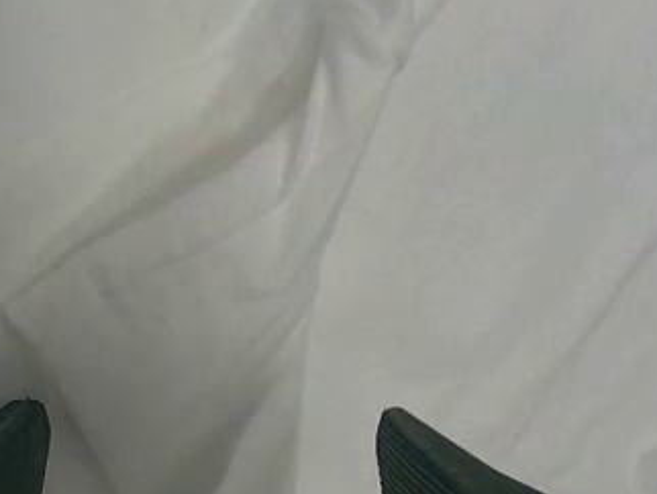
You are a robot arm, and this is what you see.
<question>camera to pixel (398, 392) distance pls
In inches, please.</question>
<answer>8.2 in</answer>
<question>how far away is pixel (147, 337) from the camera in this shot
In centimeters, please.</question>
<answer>16.0 cm</answer>
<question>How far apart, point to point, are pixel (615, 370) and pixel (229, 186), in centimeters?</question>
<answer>16.0 cm</answer>
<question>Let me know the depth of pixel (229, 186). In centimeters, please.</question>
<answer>16.2 cm</answer>
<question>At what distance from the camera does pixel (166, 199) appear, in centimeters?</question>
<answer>15.4 cm</answer>
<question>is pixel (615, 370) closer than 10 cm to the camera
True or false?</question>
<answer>false</answer>
